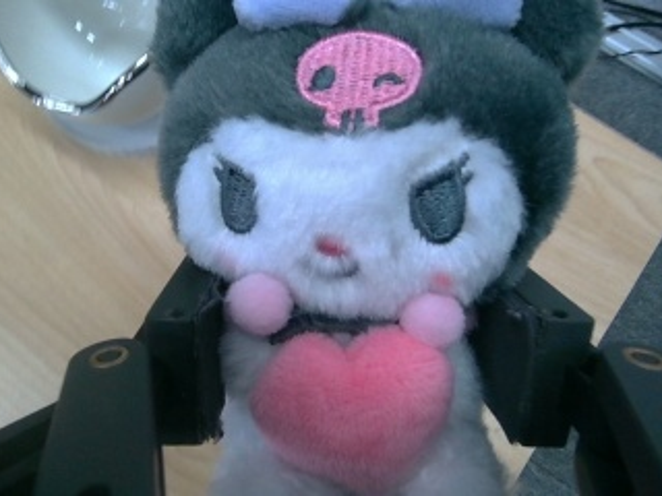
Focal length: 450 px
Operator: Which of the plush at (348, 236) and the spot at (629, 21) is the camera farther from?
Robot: spot at (629, 21)
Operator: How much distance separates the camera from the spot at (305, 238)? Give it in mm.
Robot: 67
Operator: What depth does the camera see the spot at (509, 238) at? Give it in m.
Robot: 0.069
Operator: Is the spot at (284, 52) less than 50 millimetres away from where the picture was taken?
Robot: No
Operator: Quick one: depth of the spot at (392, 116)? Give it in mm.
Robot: 64
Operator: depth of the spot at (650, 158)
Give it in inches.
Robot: 13.8
